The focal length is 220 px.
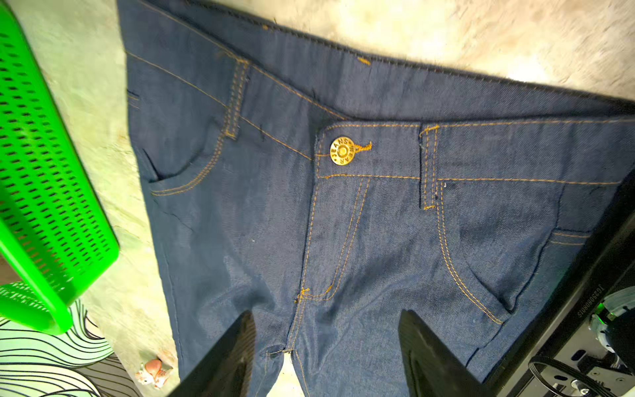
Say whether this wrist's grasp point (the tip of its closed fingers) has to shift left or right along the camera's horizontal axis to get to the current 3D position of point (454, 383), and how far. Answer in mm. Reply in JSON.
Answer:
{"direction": "right", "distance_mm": 35}

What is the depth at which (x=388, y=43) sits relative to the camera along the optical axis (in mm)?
150

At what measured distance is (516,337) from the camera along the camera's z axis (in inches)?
8.84

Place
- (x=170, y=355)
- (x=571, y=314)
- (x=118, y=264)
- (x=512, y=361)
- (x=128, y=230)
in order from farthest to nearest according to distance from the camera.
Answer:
(x=170, y=355) → (x=118, y=264) → (x=128, y=230) → (x=512, y=361) → (x=571, y=314)

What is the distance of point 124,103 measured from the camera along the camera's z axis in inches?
8.77

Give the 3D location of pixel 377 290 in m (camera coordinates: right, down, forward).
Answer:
(0.056, 0.097, 0.242)

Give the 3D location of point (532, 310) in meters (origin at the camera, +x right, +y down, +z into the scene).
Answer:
(0.192, 0.100, 0.206)

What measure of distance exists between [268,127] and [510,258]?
23.3cm

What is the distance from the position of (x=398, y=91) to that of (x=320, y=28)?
6.8 centimetres

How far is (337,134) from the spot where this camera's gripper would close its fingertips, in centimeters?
13.1

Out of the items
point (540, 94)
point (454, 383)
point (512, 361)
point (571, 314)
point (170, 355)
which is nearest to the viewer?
point (454, 383)

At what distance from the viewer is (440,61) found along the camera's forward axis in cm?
14.7

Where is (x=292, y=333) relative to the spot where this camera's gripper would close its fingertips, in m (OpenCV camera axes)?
(-0.043, 0.126, 0.210)

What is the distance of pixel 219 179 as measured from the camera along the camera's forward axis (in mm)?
230

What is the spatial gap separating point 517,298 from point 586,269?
0.177ft

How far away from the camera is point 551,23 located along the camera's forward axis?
5.00 inches

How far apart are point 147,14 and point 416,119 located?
0.228 metres

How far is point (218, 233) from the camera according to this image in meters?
0.264

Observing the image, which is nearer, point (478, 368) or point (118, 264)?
point (478, 368)

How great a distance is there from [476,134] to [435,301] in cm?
16.0

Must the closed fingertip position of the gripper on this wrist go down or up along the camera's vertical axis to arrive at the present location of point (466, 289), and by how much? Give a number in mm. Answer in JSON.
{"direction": "down", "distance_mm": 35}

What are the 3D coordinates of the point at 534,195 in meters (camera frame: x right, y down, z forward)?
(0.155, 0.000, 0.165)

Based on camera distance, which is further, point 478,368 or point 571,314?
point 478,368

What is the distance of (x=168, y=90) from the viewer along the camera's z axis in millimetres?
204

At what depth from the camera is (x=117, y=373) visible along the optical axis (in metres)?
0.570

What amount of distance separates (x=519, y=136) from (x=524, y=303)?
15.1 cm

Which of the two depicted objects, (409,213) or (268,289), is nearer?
(409,213)
